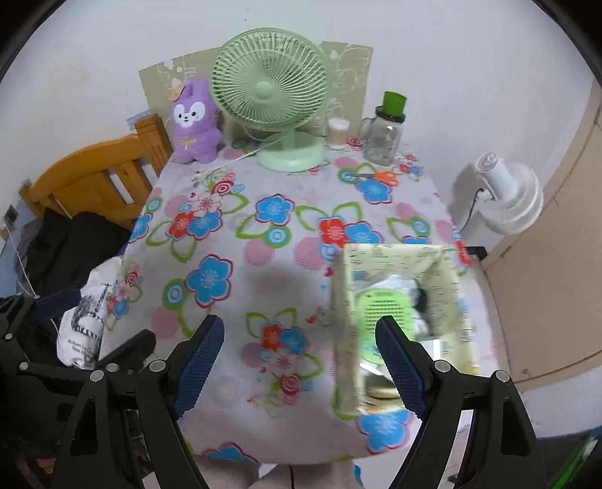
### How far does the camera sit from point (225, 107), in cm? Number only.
35.7

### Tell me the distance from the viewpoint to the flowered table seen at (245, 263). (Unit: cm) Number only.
37.7

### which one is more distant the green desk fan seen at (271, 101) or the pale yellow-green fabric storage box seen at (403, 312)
green desk fan

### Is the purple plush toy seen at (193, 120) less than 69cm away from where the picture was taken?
yes

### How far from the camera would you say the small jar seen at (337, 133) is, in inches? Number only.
20.4

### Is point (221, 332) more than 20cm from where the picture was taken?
no

